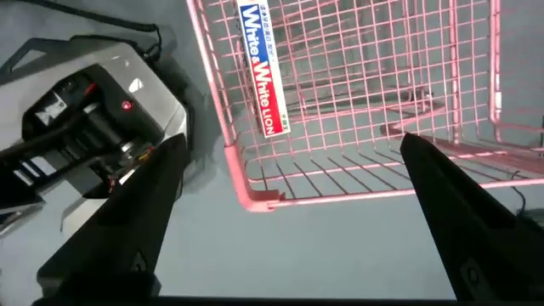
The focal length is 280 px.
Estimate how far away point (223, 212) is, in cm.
109.3
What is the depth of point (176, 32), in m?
0.933
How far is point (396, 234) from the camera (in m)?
1.090
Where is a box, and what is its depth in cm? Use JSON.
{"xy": [259, 69], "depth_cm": 33.9}
